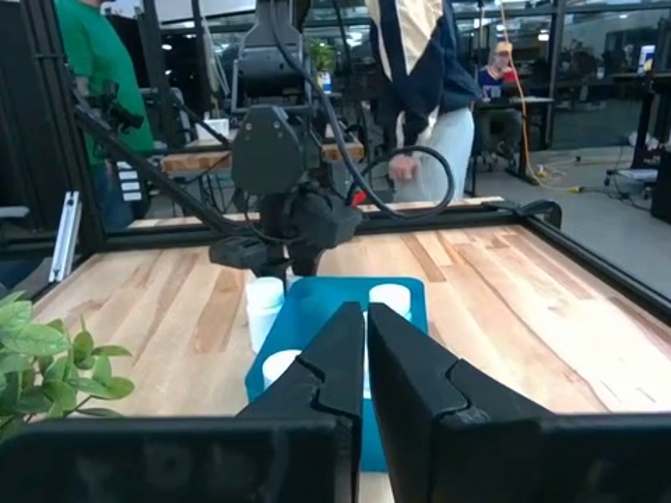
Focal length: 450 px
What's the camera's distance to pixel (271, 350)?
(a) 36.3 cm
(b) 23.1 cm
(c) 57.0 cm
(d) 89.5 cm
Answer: a
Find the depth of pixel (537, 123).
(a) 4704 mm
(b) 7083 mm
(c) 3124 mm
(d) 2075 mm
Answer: a
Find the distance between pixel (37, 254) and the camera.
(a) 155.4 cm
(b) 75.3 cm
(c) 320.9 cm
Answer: b
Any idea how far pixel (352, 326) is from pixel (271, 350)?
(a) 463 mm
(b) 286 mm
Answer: b
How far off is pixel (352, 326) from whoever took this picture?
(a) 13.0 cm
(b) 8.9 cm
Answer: b
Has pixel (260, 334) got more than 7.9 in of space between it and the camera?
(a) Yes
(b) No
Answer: a
